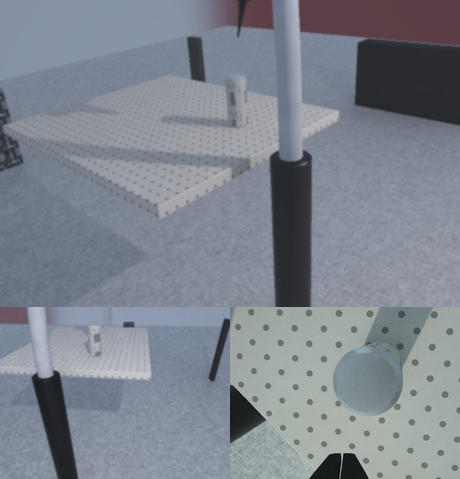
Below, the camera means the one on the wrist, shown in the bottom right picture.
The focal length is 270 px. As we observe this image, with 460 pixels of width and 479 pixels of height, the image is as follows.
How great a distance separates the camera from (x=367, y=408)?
0.674 feet

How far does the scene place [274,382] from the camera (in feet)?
1.186

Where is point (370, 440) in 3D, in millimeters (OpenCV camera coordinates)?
(32, 61, 353)

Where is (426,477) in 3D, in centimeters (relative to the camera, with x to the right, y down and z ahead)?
(10.4, 10.7, 34.9)

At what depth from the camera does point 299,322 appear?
0.338 m

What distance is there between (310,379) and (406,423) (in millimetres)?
132

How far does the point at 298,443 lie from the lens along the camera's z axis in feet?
1.224

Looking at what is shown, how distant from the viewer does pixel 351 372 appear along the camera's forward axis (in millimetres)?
202

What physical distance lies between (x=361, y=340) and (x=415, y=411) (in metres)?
0.109

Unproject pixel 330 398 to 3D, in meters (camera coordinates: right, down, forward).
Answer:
(-0.018, 0.007, 0.352)

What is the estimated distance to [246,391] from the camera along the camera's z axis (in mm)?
372

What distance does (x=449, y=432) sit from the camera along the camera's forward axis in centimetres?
33.1

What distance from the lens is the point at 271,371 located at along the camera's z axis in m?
0.359

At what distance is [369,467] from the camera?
36.1cm
